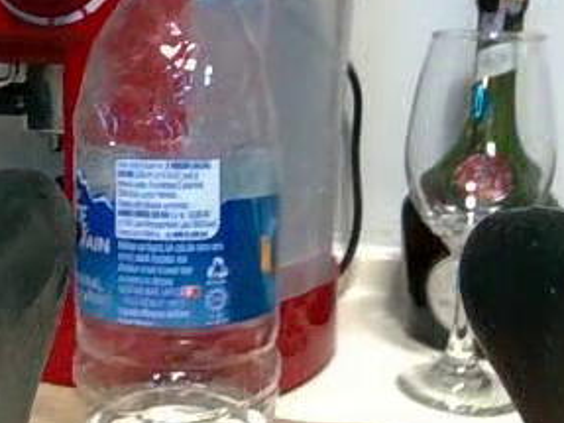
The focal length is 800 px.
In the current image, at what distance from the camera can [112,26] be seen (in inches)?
8.87

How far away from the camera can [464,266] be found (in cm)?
10.6

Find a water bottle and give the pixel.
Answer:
(173,347)

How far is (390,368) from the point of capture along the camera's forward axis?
477 mm

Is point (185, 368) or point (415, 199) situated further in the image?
point (415, 199)

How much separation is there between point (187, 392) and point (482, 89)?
269 mm

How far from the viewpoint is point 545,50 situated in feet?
1.409

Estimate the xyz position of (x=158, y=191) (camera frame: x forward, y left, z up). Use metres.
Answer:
(0.207, 0.033, 0.005)

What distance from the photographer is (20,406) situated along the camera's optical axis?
0.080 metres

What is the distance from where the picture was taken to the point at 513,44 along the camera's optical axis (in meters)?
0.422

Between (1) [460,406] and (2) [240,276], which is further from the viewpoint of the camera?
(1) [460,406]

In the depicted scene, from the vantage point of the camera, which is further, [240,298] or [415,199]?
[415,199]

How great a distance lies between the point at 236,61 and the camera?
220 mm

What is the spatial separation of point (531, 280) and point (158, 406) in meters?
0.152

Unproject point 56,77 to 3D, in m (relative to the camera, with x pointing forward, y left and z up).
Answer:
(0.468, 0.137, 0.081)

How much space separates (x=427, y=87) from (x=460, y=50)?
27mm

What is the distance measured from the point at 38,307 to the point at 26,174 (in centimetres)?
1.9

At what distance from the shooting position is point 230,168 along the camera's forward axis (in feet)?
0.702
